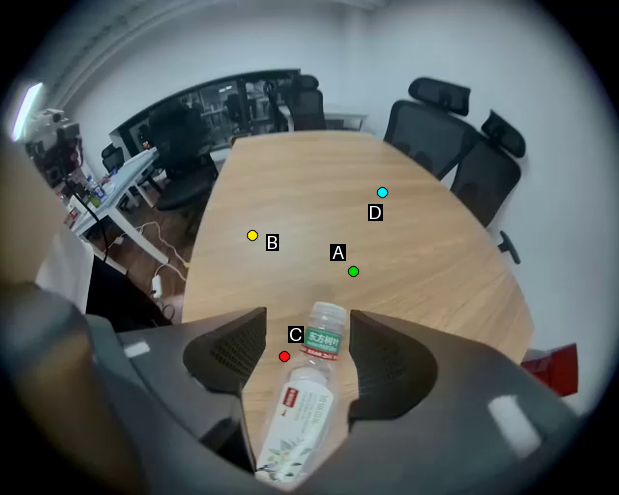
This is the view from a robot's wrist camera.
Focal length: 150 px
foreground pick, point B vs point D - Point B
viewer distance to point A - 0.272 m
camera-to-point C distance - 0.190 m
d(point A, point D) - 0.290 m
